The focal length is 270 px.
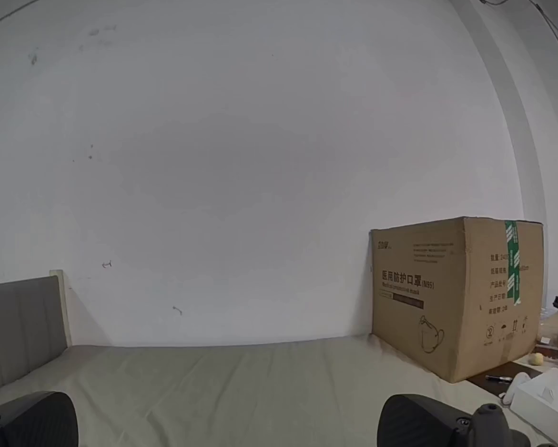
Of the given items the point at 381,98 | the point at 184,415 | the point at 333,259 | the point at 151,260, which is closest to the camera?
the point at 184,415

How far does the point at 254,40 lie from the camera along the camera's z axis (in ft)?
4.340

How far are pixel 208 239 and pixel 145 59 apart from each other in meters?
1.081

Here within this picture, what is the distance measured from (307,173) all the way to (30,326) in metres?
1.383

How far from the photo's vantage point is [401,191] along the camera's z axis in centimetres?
134.2

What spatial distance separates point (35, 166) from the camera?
41.38 inches

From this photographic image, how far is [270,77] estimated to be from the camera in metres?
1.304

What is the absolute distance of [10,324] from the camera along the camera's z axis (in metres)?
0.582

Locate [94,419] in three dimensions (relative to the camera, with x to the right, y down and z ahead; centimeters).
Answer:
(-44.3, 47.8, 43.3)

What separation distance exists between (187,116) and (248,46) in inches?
21.62

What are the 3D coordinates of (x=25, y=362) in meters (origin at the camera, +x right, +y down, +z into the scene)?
(-0.938, 0.495, 0.604)

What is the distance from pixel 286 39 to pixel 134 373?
70.06 inches

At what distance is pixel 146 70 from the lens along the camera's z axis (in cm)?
121.0

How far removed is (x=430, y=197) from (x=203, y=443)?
58.81 inches

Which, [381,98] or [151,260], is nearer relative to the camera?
[151,260]

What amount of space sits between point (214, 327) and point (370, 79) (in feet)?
5.119

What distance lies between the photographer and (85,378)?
647 millimetres

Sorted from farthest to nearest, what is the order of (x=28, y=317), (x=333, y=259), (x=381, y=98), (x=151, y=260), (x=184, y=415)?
(x=381, y=98) → (x=333, y=259) → (x=151, y=260) → (x=28, y=317) → (x=184, y=415)

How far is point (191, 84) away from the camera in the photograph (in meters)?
1.237

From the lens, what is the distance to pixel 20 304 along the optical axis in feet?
2.167

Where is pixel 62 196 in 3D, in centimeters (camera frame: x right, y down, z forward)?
(-106.6, -18.0, 106.5)

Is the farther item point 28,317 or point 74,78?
point 74,78

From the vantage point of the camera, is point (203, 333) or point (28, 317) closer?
point (28, 317)
